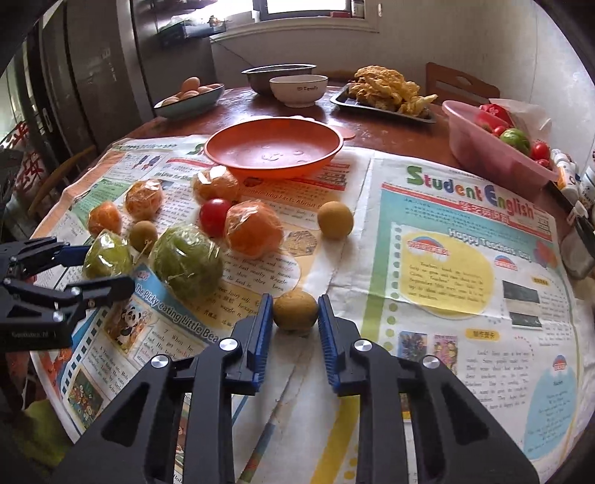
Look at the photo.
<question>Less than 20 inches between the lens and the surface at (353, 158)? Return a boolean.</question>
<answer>true</answer>
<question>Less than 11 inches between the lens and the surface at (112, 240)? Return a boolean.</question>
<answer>true</answer>
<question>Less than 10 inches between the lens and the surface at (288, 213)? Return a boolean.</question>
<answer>true</answer>
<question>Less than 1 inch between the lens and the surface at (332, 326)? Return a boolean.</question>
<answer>false</answer>
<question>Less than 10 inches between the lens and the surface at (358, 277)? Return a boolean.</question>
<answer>true</answer>
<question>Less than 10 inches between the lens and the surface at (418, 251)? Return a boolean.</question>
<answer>true</answer>
